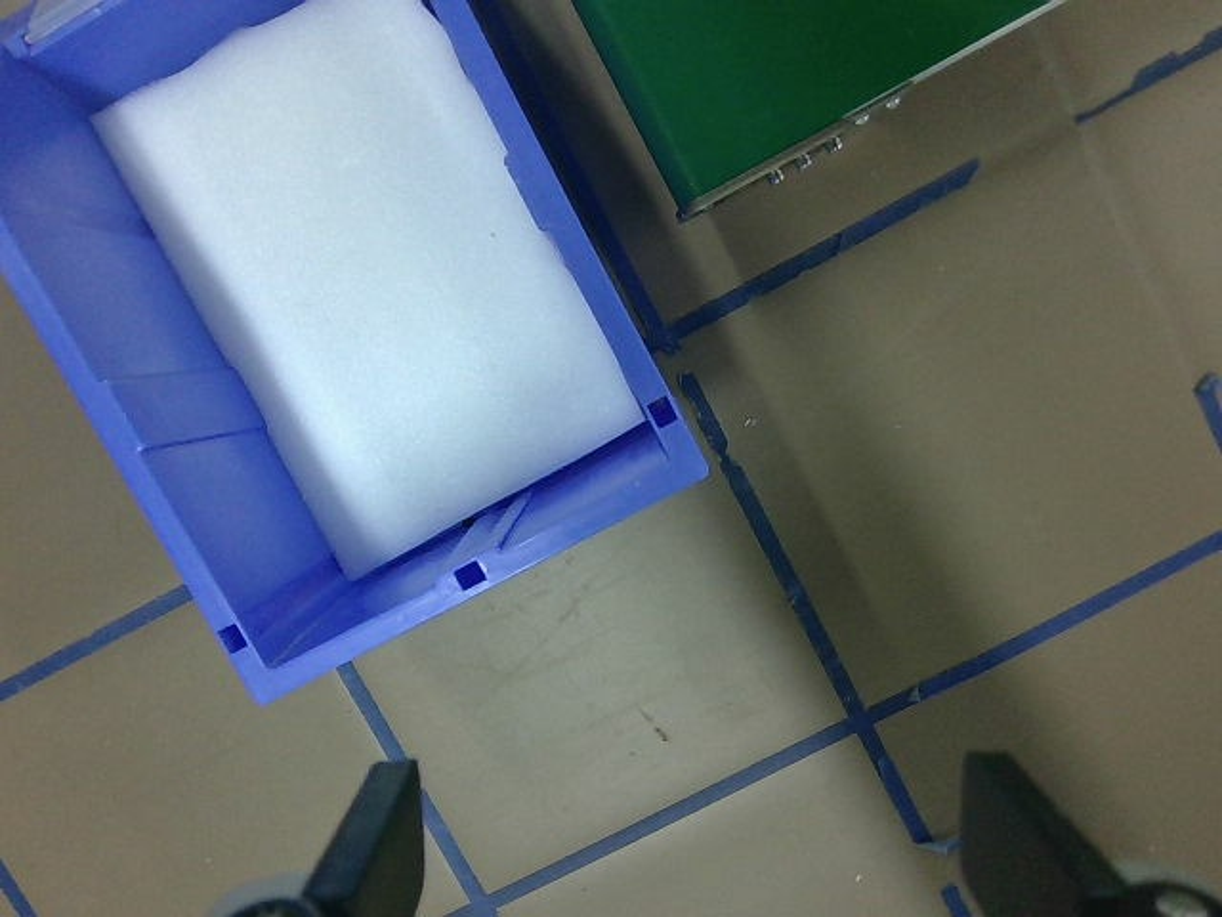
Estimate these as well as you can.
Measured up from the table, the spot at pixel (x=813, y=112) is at 7.0 centimetres.
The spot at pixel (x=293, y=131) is 3.1 centimetres above the table.
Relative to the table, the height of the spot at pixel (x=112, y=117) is 3.2 centimetres.
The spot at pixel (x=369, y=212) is 3.1 centimetres above the table.
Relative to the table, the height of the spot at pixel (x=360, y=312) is 3.2 centimetres.
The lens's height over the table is 47.1 centimetres.
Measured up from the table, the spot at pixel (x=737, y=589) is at 0.0 centimetres.
